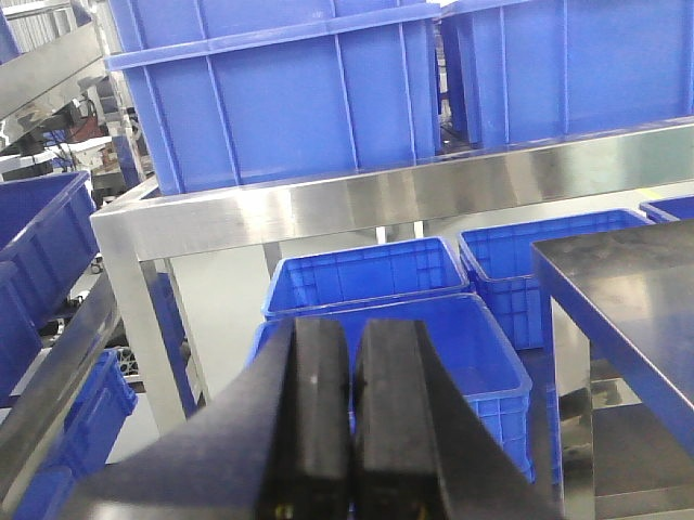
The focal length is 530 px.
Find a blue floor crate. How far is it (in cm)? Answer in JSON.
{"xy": [398, 271], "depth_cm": 134.5}
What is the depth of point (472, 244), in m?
1.328
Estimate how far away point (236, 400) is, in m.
0.085
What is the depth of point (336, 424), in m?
0.087
